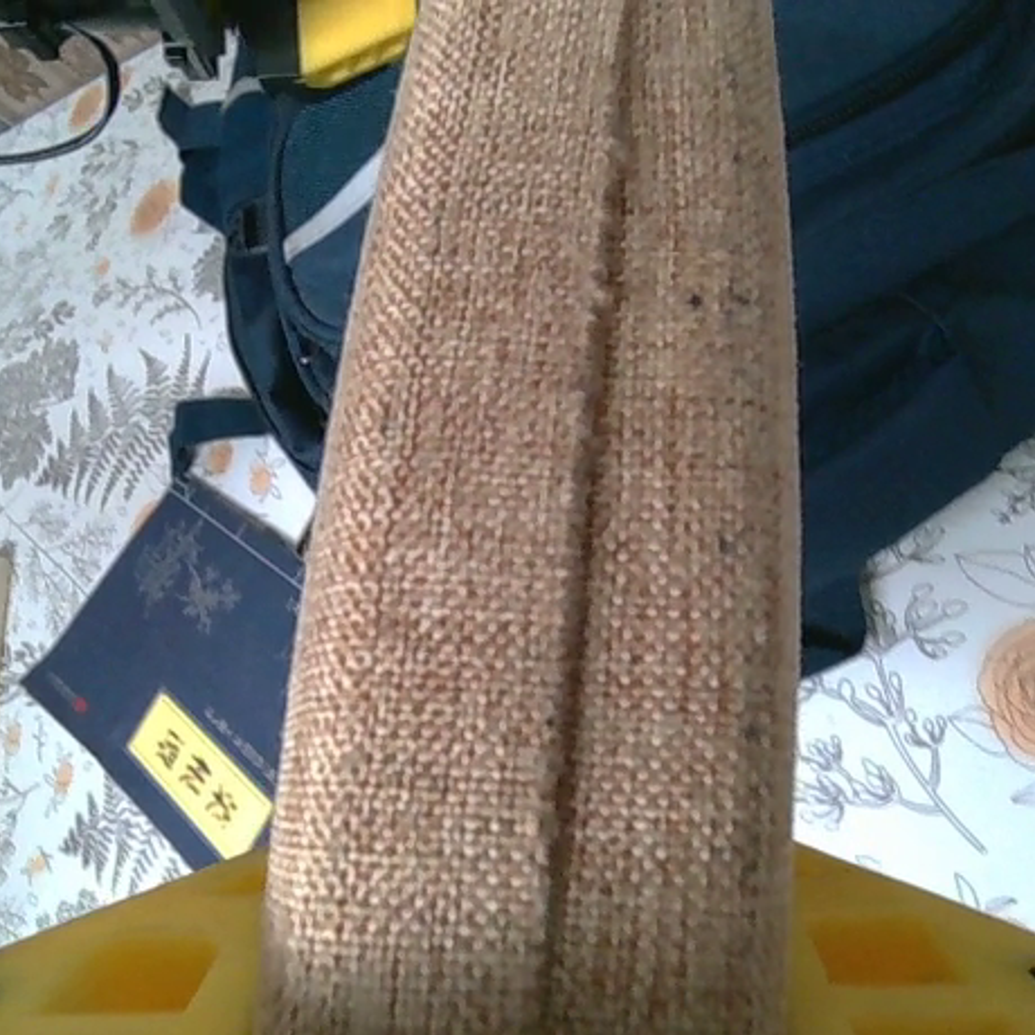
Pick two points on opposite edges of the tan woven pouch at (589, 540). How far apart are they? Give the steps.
Physical size ≈ 3.4 cm
Edges: (316, 531), (798, 547)
Size in pixels = √((798 − 316)² + (547 − 531)²) = 482 px
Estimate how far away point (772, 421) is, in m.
0.06
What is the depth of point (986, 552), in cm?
24.8
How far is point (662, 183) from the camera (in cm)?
6.8
